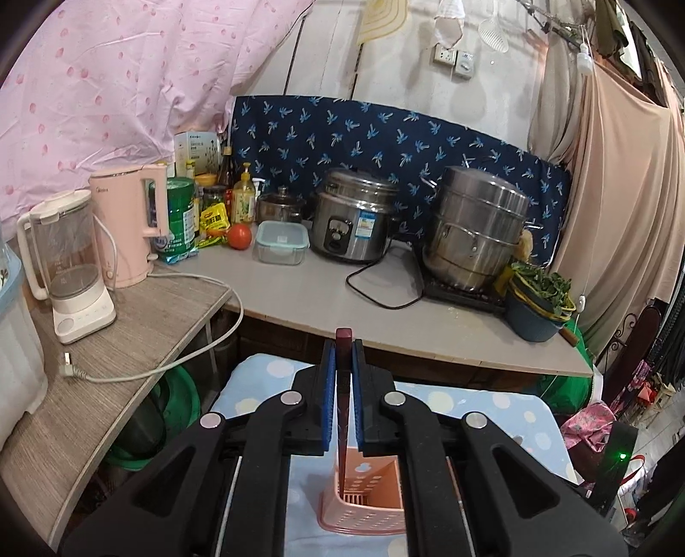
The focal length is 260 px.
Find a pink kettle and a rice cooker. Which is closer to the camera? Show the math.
Pink kettle: pixel (129, 227), depth ≈ 39.1 cm
Rice cooker: pixel (351, 217), depth ≈ 71.1 cm
Compare the depths: 39.1 < 71.1
Closer: pink kettle
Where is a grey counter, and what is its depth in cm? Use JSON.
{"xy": [326, 296], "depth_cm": 61.8}
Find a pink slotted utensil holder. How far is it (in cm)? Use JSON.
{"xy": [368, 497], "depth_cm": 24.8}
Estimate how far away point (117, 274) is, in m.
0.40
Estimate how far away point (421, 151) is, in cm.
85.4
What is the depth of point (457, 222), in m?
0.63
